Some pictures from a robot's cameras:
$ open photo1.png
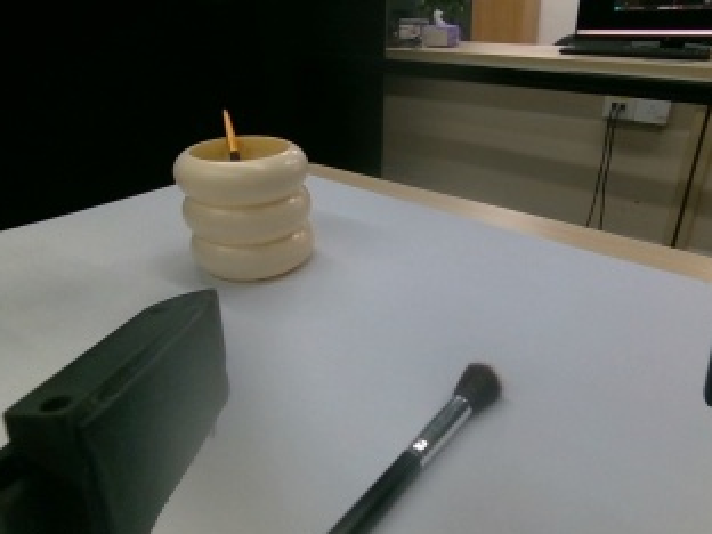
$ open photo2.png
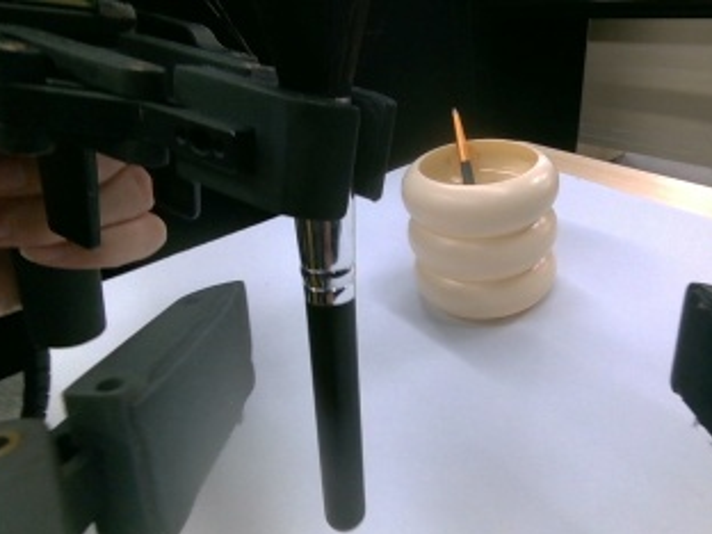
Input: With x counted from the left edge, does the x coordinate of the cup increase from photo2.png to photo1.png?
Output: no
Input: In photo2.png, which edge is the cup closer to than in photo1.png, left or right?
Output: right
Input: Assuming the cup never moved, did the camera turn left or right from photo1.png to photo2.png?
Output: left
